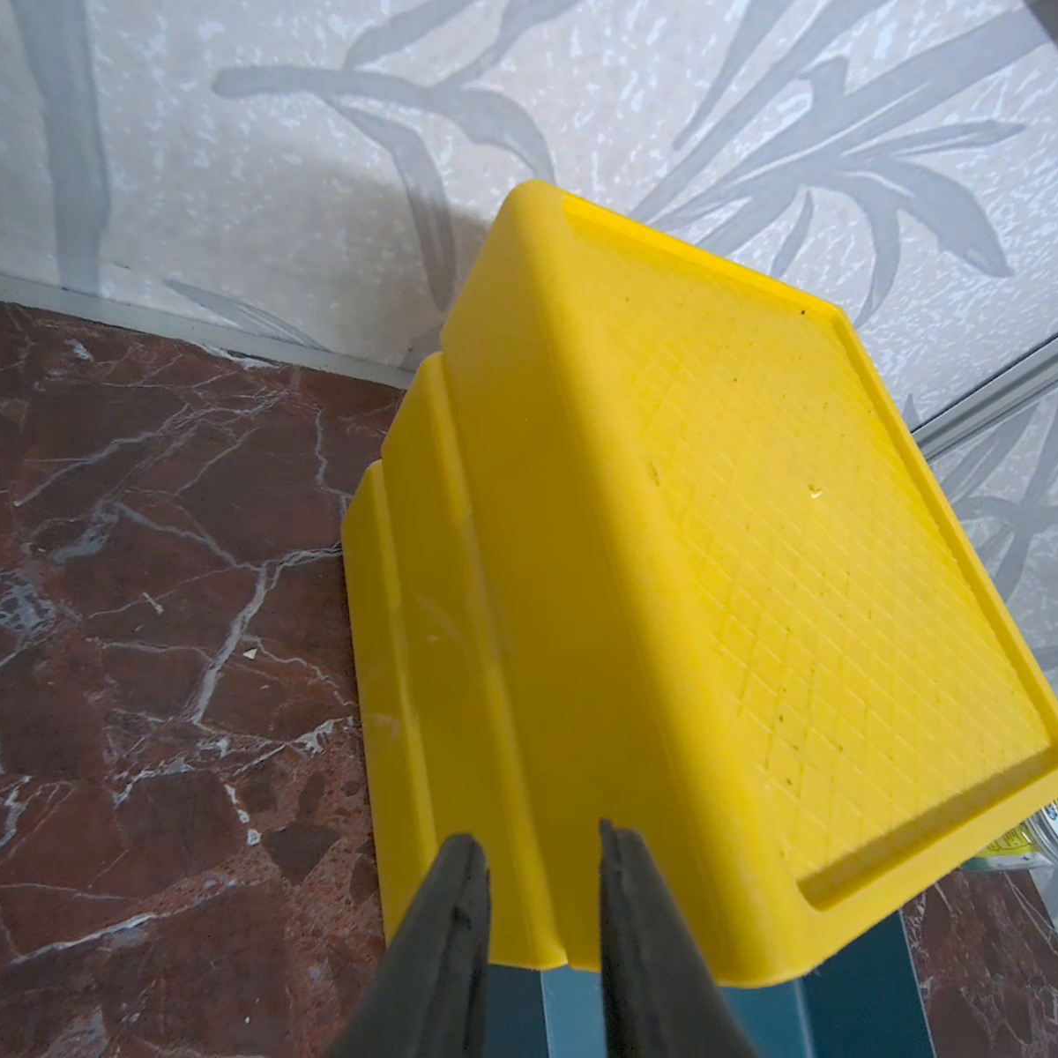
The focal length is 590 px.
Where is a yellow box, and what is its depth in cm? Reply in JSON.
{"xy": [684, 629], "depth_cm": 13.2}
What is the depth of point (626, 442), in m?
0.151
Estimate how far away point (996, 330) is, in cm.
58.7
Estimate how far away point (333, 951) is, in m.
0.259
